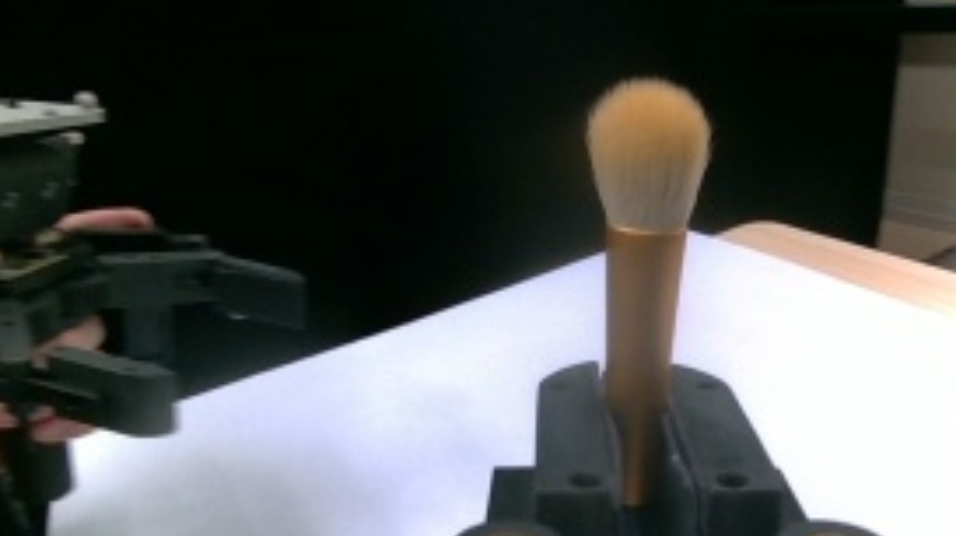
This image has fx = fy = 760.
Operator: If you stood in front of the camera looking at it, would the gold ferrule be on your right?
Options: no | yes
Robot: no
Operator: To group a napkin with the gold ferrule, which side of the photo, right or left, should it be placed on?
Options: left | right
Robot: right
